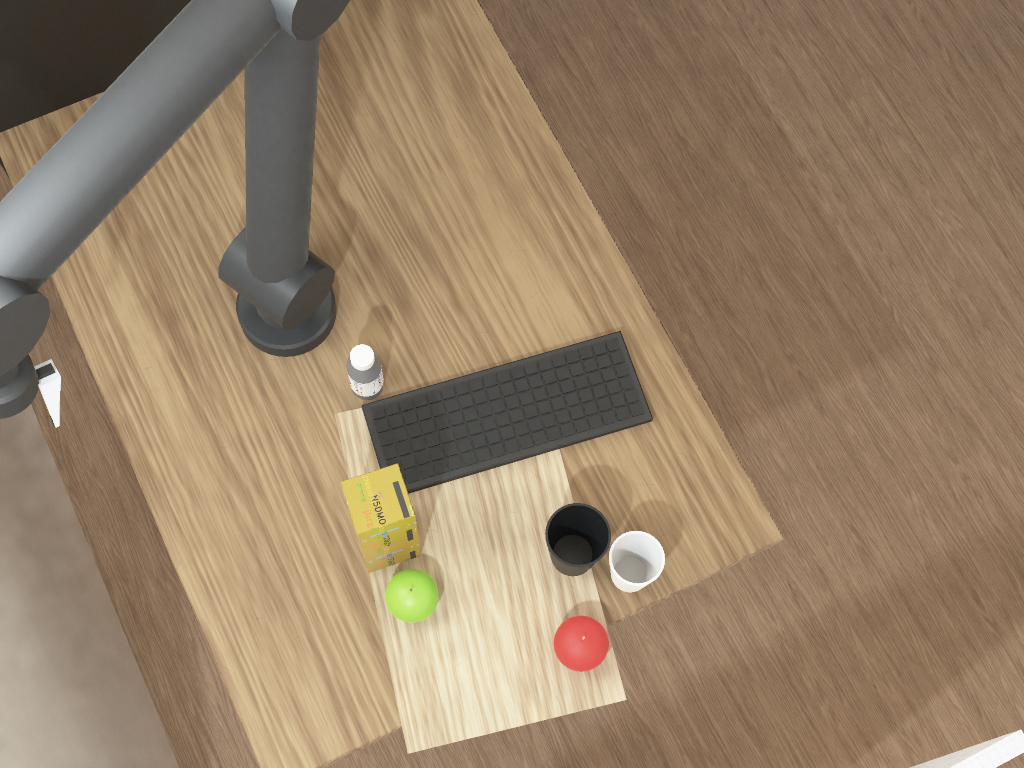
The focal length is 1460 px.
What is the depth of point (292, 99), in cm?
149.2
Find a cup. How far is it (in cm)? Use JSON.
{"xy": [635, 560], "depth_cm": 184.5}
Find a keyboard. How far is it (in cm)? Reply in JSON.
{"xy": [508, 412], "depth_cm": 189.7}
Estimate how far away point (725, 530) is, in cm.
186.6
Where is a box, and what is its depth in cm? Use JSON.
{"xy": [382, 517], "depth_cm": 165.5}
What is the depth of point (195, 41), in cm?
131.9
